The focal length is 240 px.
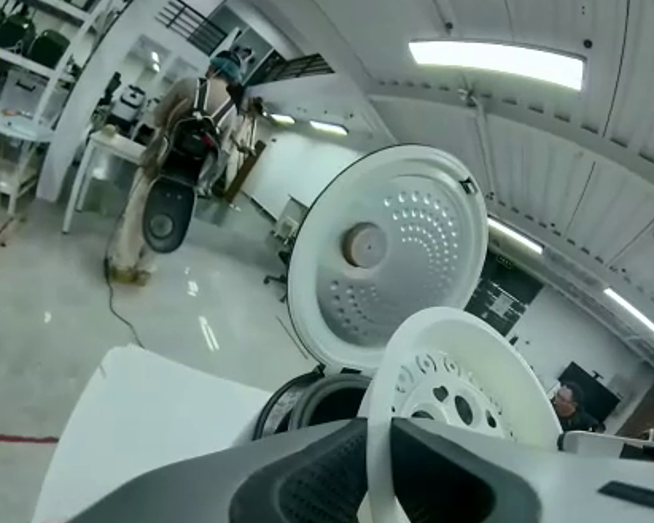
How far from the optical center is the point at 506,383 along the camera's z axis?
13.8cm

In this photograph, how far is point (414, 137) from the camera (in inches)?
132.36

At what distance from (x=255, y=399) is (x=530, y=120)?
8.297ft

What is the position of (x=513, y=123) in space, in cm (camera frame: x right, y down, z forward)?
(150.1, -126.8, 157.0)

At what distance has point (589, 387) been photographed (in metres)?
2.25

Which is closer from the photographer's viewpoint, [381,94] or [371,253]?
[371,253]

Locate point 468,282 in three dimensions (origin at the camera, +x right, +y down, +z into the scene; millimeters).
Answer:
(198, 25, 300)

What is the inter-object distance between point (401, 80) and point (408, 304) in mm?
3147

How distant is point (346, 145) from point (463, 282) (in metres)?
4.52

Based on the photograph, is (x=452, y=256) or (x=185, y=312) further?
(x=185, y=312)

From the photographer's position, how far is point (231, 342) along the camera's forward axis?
5.474ft

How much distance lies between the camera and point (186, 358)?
4.305 ft

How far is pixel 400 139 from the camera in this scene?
360.9cm

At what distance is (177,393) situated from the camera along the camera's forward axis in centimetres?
33.8

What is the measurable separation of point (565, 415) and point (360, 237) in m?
2.27

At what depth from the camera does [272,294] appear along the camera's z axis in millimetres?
2748

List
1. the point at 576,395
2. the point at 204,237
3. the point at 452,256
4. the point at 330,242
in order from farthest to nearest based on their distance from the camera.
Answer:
1. the point at 204,237
2. the point at 576,395
3. the point at 452,256
4. the point at 330,242

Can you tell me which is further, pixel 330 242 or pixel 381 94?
pixel 381 94

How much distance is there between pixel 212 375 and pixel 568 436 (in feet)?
1.73

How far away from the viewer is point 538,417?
0.12 m

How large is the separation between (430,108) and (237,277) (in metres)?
2.92

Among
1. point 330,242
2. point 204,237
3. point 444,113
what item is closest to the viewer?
point 330,242

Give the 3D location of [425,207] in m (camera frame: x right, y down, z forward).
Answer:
(0.101, -0.060, 0.239)
